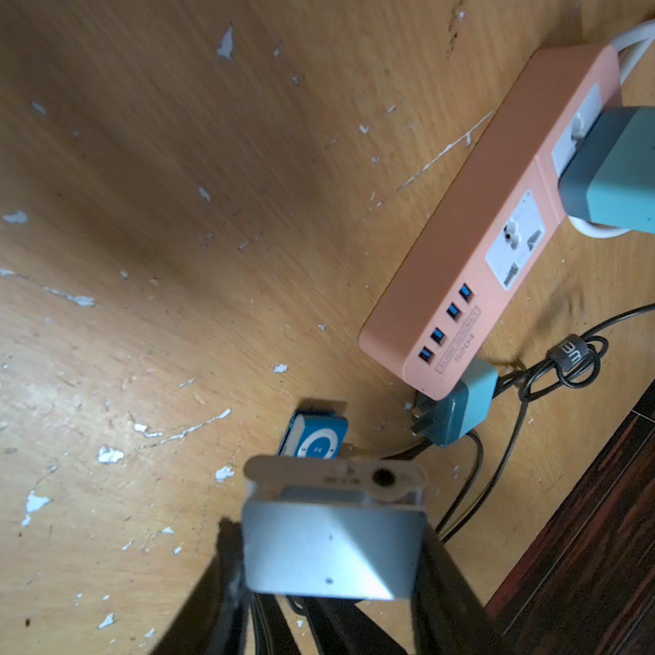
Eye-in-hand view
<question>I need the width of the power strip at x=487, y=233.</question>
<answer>0.055 m</answer>
